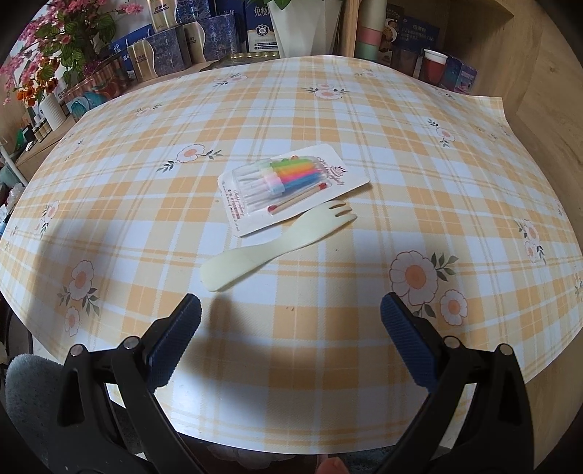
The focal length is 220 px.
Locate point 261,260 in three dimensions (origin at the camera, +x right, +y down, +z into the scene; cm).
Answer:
(-1.9, 1.7, 13.9)

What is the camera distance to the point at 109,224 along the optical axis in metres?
0.157

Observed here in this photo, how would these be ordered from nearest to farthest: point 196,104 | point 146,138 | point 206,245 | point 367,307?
point 367,307 → point 206,245 → point 146,138 → point 196,104

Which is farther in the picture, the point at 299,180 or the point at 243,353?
the point at 299,180

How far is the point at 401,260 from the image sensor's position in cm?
13.9

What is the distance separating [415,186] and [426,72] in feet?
1.602

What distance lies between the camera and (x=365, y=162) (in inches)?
7.52

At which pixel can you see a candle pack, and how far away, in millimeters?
[291,187], 163 millimeters

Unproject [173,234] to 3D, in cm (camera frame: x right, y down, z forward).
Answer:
(-8.8, 0.1, 15.0)

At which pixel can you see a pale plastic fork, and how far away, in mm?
(278,245), 145 mm

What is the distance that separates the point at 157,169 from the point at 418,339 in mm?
245

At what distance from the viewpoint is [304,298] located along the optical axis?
127 millimetres

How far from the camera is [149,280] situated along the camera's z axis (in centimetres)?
13.1

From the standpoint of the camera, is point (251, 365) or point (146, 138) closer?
point (251, 365)

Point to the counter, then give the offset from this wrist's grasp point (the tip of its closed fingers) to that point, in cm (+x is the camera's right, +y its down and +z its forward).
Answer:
[365, 109], offset (9.6, -20.0, 12.3)

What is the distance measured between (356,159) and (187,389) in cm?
21.9

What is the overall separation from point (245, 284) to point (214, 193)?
8.1 centimetres

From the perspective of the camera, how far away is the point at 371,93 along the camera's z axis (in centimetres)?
28.7

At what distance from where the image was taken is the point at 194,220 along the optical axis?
157 mm

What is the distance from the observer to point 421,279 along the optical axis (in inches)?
5.15
